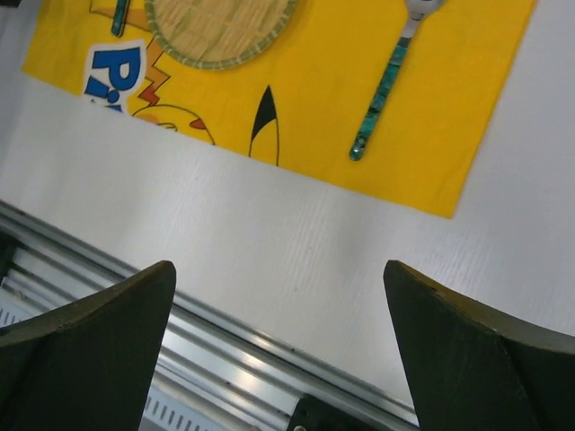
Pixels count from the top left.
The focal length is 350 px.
Input: Say the depth of the aluminium rail @ x=225, y=350. Give it in meters.
Output: The camera is 0.39 meters from the aluminium rail @ x=225, y=350.
Input: which is nearer, pixel x=49, y=98 or the spot @ x=382, y=99
Output: Closer: the spot @ x=382, y=99
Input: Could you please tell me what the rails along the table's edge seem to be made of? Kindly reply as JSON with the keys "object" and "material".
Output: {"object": "rails", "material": "metal"}
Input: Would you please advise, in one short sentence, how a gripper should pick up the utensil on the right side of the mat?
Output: Please close the fingers gently across the middle of its slim handle and lift it straight up.
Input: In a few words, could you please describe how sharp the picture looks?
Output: Slightly soft and blurry.
